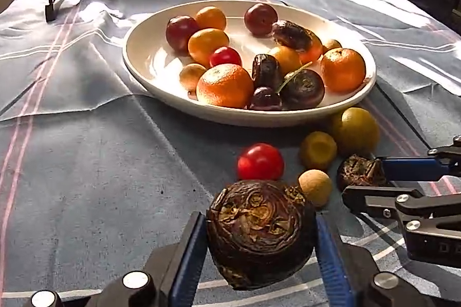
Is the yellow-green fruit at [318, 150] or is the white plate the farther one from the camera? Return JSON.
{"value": "white plate"}

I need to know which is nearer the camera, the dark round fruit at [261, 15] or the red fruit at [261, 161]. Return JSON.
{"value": "red fruit"}

